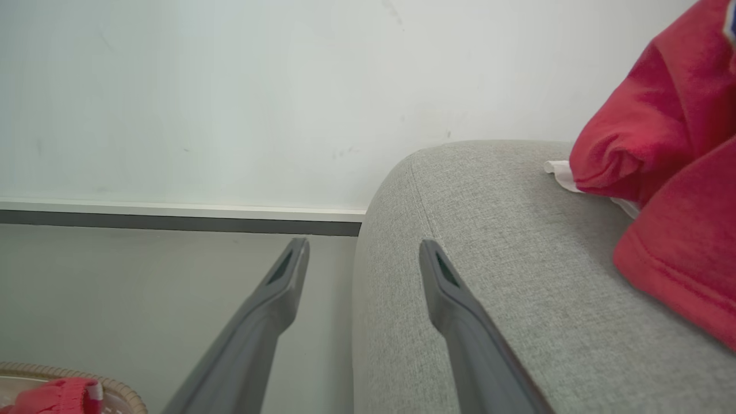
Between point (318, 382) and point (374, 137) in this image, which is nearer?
point (318, 382)

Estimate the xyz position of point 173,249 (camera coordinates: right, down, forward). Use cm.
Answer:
(-40.6, 4.3, 57.2)

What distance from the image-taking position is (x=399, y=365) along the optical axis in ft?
0.50

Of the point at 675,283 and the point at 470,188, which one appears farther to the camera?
the point at 470,188

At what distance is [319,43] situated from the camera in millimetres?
418

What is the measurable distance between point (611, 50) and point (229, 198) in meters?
0.75

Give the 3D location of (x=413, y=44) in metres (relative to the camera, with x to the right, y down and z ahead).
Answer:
(0.071, -0.285, 0.425)

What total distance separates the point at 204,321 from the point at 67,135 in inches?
16.78

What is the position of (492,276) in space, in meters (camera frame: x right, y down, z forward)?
(0.066, 0.025, 0.148)

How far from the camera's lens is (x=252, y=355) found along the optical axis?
65 millimetres

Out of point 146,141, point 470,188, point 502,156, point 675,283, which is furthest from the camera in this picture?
point 146,141

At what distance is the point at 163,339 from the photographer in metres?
0.43

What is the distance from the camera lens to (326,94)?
46.4cm

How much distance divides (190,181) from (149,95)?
0.17 m

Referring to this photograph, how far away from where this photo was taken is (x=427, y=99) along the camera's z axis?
0.48 m

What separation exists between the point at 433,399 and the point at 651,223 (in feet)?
0.41

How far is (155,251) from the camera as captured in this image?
0.56 m

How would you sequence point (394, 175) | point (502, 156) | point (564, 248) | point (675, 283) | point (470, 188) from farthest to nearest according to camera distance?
point (394, 175) > point (502, 156) > point (470, 188) > point (564, 248) > point (675, 283)

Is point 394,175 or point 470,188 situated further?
point 394,175

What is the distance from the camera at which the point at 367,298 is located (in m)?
0.23

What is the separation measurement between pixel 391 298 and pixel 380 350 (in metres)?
0.03

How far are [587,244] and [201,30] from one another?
0.54 meters

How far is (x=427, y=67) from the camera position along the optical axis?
44.7cm
